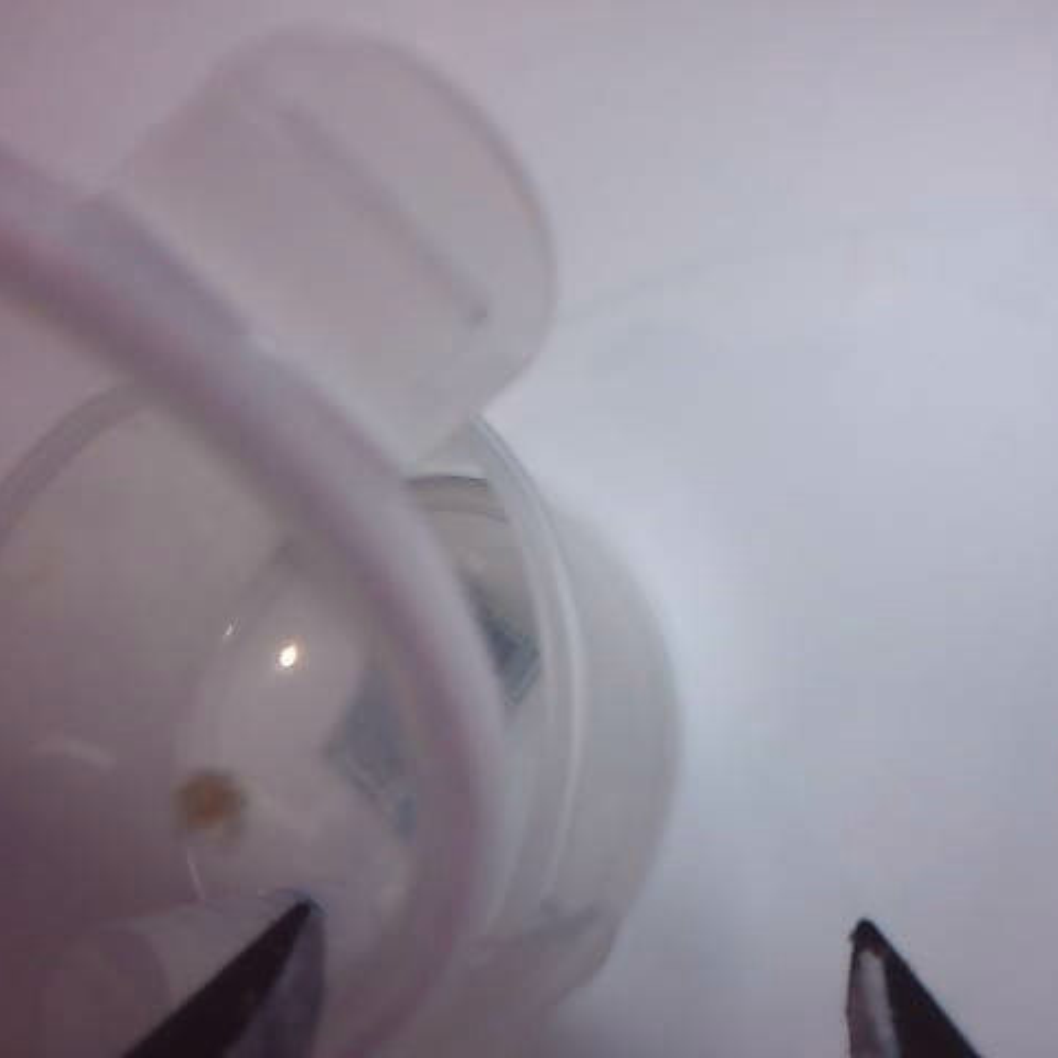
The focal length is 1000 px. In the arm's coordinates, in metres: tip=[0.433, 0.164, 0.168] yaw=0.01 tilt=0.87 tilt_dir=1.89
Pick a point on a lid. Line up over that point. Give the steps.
Lid: pixel (230, 693)
Where the gripper would land: (856, 855)
Error right in the picture: about -0.170 m
Error up in the picture: about 0.037 m
Picture right, in the arm's axes = (cos(yaw), sin(yaw)) = (cos(0.01), sin(0.01)) = (1.000, 0.010)
Picture up, in the arm's axes = (-sin(yaw), cos(yaw)) = (-0.010, 1.000)
Move = error right * picture right + error up * picture up = -0.170 * (1.000, 0.010) + 0.037 * (-0.010, 1.000) = (-0.170, 0.035) m
Goal = tip + move = (0.433, 0.164) + (-0.170, 0.035) = (0.263, 0.199) m
Distance to move = sqrt((-0.170)^2 + 0.035^2) = 0.174 m
Already lined up (within 0.02 m)? 0.174 >= 0.02, so no
